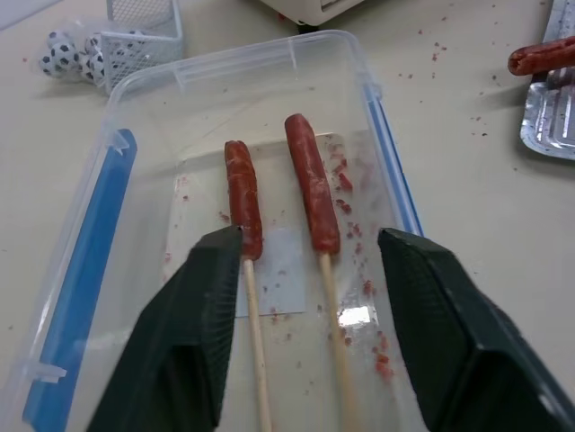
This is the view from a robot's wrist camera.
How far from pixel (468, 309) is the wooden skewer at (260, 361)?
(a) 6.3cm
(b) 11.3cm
b
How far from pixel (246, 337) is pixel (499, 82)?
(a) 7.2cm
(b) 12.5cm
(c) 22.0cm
c
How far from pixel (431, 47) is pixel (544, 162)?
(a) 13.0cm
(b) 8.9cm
a
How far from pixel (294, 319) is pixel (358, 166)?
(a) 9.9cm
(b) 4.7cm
a
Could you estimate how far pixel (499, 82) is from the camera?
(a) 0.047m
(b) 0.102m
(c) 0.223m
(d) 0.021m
c
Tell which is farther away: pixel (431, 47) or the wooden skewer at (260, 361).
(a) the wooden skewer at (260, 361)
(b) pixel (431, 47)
b
